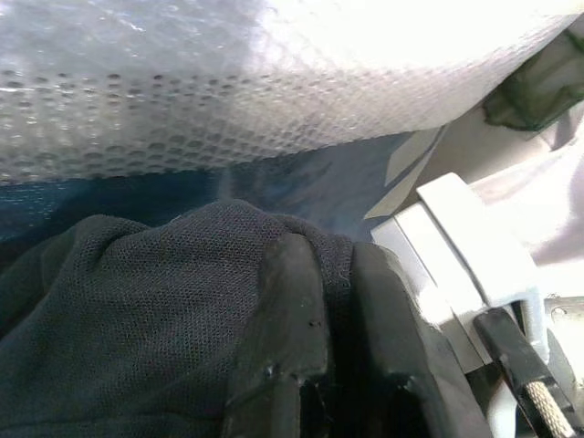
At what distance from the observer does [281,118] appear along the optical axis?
197 mm

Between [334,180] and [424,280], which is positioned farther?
[334,180]

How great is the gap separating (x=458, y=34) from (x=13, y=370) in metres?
0.25

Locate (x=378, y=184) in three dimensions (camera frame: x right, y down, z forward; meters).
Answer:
(0.092, -0.037, 0.416)

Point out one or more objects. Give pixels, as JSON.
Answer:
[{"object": "dark mesh garment", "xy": [138, 311]}]

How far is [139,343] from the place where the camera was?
0.10m

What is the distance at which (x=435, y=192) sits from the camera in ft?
0.34

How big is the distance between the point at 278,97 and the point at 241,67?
1.32 inches

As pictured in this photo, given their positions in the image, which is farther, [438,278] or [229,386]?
[438,278]

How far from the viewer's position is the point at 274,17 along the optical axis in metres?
0.13

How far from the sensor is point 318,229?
0.10 m

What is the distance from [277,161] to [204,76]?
0.11 metres

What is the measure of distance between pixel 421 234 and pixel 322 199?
252 mm

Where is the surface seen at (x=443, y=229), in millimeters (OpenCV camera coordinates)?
(39, 3, 99)

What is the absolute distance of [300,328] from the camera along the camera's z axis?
2.33 inches

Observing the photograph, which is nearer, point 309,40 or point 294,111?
point 309,40

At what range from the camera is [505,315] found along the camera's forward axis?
0.09m

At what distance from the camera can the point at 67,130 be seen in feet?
0.46
